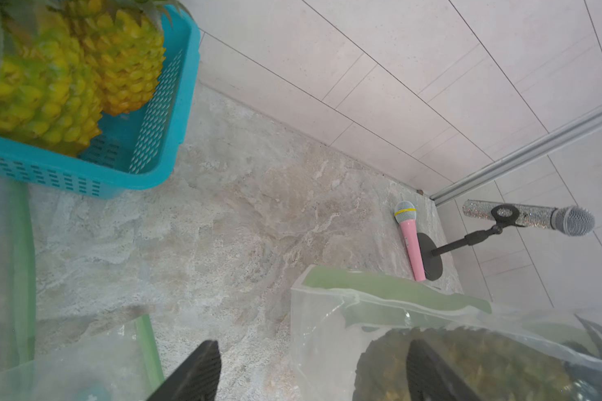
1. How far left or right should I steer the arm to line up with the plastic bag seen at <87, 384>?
18.8 centimetres to the left
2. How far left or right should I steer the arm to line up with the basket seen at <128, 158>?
22.4 centimetres to the left
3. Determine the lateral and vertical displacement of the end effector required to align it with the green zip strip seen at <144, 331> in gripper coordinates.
16.3 centimetres to the left; 14.1 centimetres down
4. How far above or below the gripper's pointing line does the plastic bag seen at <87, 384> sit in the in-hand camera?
14.6 centimetres down
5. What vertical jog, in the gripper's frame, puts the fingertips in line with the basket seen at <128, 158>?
2.5 centimetres down
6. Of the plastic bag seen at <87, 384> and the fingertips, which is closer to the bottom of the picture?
the plastic bag seen at <87, 384>
